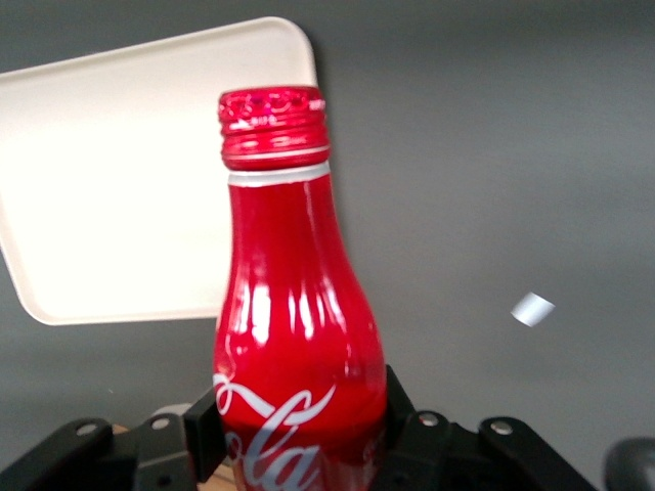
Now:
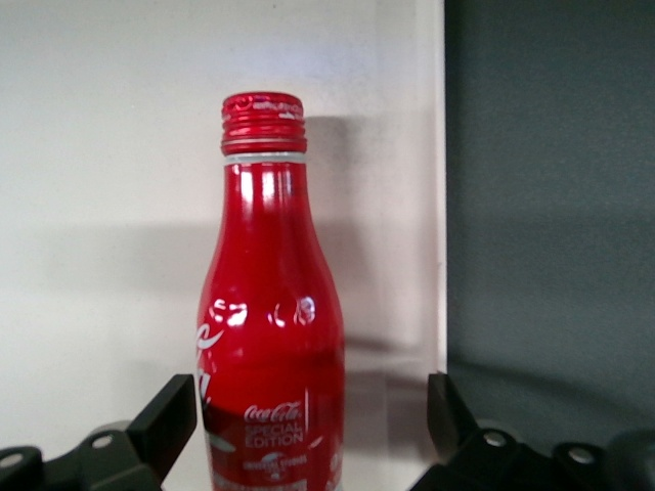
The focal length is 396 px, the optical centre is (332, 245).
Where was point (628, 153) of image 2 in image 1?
[396, 121]
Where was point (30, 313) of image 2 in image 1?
[133, 224]
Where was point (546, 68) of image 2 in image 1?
[360, 87]
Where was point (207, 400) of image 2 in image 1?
moved
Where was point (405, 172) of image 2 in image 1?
hidden
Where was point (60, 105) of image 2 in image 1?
[140, 116]
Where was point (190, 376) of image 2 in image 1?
on the gripper
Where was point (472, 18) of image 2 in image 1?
[328, 67]
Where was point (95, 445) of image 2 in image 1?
on the gripper
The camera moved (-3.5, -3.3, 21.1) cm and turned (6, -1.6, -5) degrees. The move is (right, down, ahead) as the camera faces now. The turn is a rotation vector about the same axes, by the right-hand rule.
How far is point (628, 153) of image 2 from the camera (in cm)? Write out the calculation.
Same point in image 1: (396, 121)
Lens distortion: small
Corrected for the turn = (396, 121) rotated by (-6, 1.6, 5) degrees = (414, 171)
Disparity in x = 414 − 628 = -214 px
Pixels from centre = 414 − 332 = 82 px
Depth = (focal length × move right − pixels from centre × move ahead) ÷ disparity = (396 × (-3.5) − 82 × 21.1) ÷ (-214) = (-1386 − 1730.2) ÷ (-214) = -3116.2 ÷ (-214) = 14.6 cm
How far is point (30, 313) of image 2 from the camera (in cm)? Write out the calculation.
Same point in image 1: (133, 224)
Lens distortion: small
Corrected for the turn = (133, 224) rotated by (-6, 1.6, 5) degrees = (148, 249)
Disparity in x = 148 − 30 = 118 px
Pixels from centre = 148 − 332 = -184 px
Depth = (focal length × move right − pixels from centre × move ahead) ÷ disparity = (396 × (-3.5) − (-184) × 21.1) ÷ 118 = (-1386 − (-3882.4)) ÷ 118 = 2496.4 ÷ 118 = 21.2 cm
